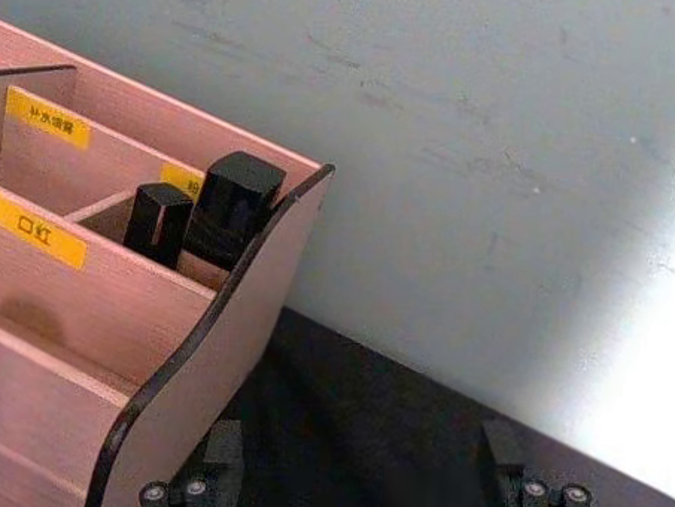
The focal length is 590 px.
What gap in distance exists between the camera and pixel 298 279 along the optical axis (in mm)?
454

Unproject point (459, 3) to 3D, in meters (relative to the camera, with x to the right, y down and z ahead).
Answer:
(0.074, -0.152, 0.356)

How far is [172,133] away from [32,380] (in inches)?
7.14

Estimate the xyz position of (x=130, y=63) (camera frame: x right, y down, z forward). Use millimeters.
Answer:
(-152, -139, 427)

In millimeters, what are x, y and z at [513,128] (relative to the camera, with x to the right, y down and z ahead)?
(112, -79, 374)

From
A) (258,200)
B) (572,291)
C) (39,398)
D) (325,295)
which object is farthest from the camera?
(325,295)

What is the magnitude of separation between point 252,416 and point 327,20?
0.252m

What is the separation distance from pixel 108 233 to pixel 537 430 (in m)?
0.340

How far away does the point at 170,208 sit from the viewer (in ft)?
0.836

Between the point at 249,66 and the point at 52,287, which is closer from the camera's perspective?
the point at 52,287

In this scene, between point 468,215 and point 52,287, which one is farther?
point 468,215

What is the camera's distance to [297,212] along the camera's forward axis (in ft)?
0.923

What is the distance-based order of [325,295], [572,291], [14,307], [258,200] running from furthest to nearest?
1. [325,295]
2. [572,291]
3. [14,307]
4. [258,200]

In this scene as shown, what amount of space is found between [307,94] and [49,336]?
0.745ft

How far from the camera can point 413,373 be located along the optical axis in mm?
424

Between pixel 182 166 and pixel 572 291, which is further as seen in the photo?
pixel 572 291

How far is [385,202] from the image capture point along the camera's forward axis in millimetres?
413

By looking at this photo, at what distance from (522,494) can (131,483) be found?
0.471 ft

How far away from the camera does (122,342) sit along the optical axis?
256mm

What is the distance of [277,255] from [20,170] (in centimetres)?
15.2

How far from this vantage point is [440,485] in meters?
0.336

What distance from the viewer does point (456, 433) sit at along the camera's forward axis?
383 millimetres

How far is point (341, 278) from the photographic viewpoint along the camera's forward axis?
443 millimetres
